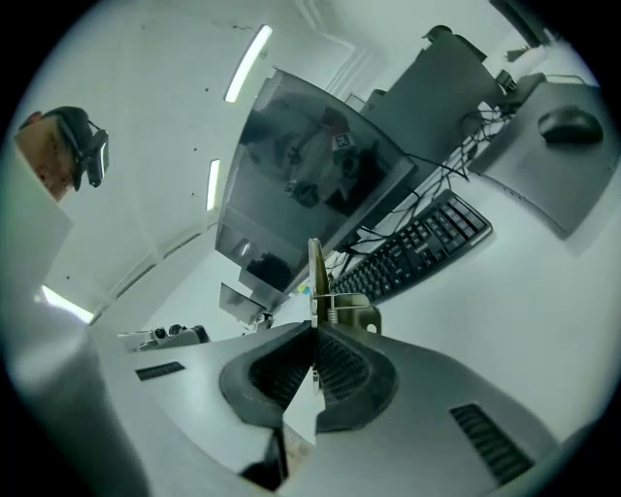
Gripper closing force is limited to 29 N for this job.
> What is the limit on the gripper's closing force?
29 N
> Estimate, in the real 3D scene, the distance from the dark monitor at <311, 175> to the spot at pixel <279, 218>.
14.9 cm.
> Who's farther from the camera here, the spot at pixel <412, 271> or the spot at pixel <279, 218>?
The spot at pixel <279, 218>.
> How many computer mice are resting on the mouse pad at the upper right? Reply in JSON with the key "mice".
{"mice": 1}
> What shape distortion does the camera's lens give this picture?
The wide fisheye lens bends straight lines into curves and leaves the corners black.
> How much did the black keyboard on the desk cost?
The photo can't show what the keyboard cost, so I can't tell.
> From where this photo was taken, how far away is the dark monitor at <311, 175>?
30.0 cm.
